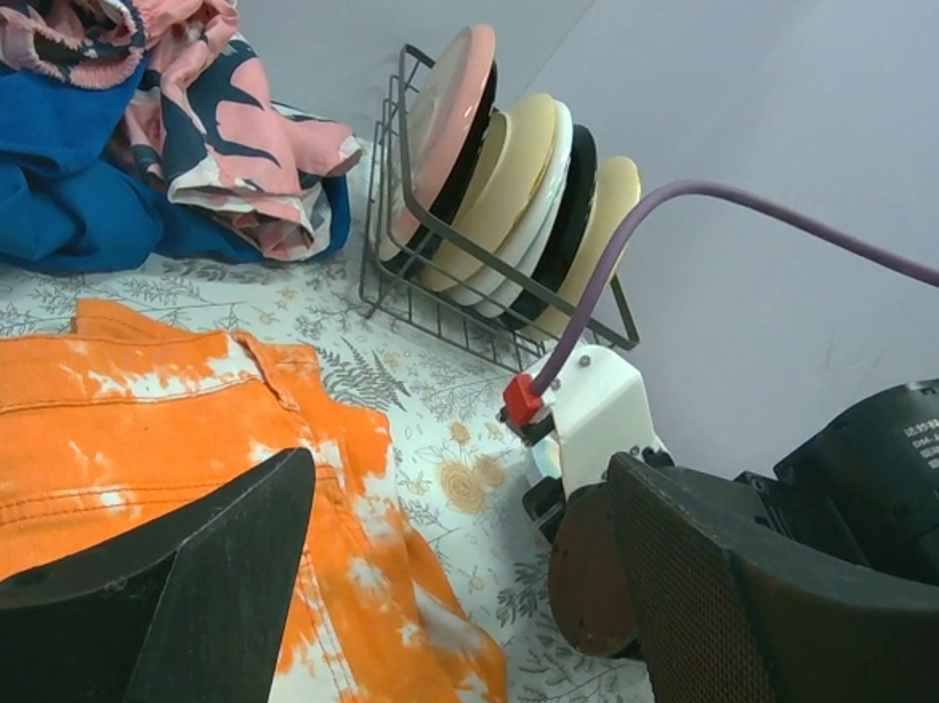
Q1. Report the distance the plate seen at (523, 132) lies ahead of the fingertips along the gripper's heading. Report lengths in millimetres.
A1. 412

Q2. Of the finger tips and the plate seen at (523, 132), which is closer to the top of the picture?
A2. the plate seen at (523, 132)

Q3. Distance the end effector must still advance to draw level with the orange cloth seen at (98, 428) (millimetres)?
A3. 80

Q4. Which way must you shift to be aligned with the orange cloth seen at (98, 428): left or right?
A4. left

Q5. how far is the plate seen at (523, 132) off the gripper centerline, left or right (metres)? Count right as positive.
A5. 0.049

